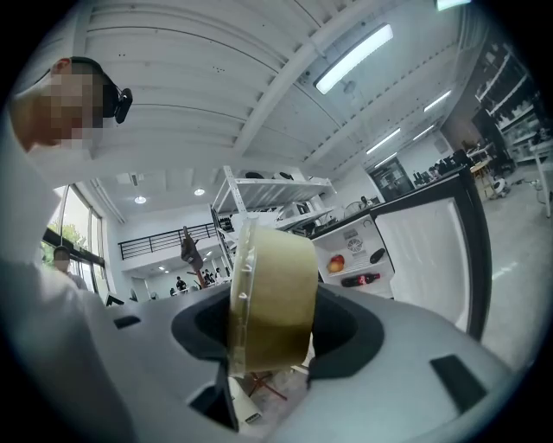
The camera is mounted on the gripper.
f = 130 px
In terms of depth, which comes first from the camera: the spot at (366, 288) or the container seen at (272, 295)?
container seen at (272, 295)
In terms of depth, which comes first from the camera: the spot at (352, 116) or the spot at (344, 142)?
spot at (352, 116)
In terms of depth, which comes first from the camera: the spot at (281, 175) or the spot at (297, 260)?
spot at (297, 260)
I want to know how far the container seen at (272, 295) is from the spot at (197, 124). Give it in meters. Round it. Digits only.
1.9
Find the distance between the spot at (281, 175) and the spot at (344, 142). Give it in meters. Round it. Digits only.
2.4
